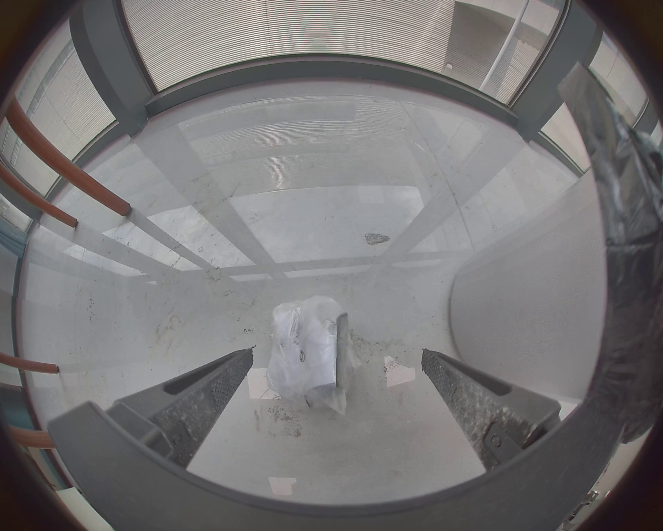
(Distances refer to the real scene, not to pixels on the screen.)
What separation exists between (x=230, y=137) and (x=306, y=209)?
0.238 m

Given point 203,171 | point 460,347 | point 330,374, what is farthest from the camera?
point 203,171

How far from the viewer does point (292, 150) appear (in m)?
0.264

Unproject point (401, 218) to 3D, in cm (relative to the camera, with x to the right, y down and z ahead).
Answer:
(9.8, -6.6, 23.6)

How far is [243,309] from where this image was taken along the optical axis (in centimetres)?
19.0

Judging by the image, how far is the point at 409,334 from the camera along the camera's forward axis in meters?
0.192

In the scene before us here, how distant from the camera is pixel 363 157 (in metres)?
0.267

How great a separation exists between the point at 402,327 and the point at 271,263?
6.70 inches

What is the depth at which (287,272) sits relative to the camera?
0.675 ft

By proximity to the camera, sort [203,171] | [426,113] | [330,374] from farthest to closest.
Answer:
1. [426,113]
2. [203,171]
3. [330,374]

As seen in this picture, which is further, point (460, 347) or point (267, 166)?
point (267, 166)

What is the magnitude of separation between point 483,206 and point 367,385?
13.81 inches

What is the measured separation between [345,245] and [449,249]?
5.93 inches

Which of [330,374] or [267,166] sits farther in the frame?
[267,166]

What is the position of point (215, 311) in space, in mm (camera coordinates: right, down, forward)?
(-136, 54, 186)

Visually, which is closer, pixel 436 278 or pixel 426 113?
pixel 436 278

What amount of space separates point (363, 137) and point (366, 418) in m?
0.424

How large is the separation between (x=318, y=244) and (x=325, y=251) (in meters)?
0.012

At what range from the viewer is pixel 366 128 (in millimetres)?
293

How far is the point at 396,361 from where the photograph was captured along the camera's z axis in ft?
0.598

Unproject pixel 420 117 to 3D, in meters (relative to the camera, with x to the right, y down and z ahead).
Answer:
(0.218, -0.361, 0.327)

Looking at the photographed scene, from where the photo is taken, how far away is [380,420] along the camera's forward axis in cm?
16.1

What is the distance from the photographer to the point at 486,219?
0.250 meters
